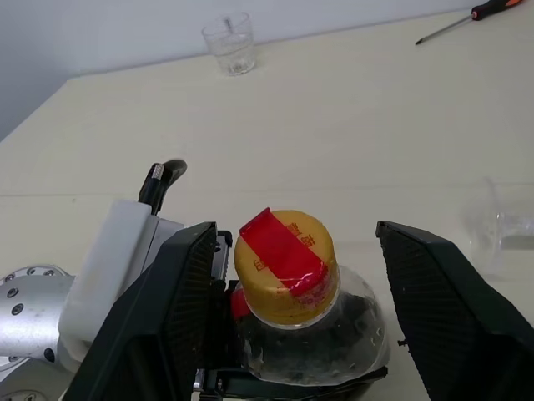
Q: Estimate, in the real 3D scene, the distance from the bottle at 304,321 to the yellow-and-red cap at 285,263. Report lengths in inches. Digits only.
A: 0.9
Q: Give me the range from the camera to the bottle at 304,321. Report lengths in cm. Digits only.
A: 9.8
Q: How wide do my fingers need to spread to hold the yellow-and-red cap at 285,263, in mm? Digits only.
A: 29
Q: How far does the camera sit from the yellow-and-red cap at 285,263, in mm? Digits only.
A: 90
